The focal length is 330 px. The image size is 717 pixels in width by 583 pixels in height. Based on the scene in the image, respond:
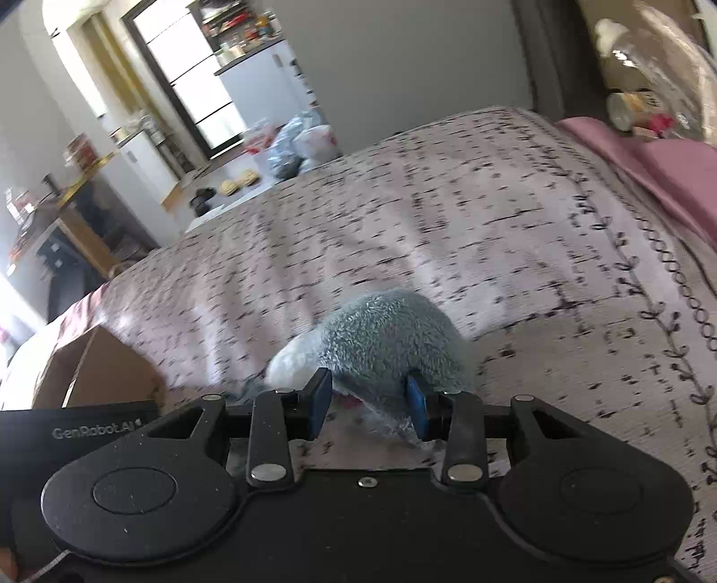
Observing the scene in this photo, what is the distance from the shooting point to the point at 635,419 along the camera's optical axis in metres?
0.120

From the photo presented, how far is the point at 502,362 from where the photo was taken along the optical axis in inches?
7.20

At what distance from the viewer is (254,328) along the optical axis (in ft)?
0.949

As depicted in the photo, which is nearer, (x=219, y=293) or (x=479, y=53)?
(x=219, y=293)

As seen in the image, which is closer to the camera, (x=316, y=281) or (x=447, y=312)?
(x=447, y=312)

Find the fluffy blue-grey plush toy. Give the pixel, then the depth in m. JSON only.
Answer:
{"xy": [390, 341], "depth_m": 0.130}

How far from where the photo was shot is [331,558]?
0.037 metres

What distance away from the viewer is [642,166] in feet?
0.746

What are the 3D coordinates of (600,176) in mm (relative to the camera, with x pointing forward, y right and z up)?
(225, 201, 104)

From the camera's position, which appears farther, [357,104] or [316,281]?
[357,104]

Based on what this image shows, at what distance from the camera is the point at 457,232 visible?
0.263 m

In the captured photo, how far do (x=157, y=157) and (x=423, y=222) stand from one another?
2.949m

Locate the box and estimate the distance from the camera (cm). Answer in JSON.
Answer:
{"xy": [103, 368], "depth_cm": 20.7}

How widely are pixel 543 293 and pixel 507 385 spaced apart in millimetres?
66

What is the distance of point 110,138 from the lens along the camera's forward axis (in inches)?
48.34

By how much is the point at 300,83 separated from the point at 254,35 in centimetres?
65.5

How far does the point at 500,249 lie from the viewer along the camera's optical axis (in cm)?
23.1

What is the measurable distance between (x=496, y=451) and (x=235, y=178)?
2277 mm

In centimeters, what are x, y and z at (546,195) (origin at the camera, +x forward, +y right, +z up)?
(23.8, 14.7, 8.3)

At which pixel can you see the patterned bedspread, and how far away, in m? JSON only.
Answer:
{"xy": [516, 215], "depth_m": 0.243}
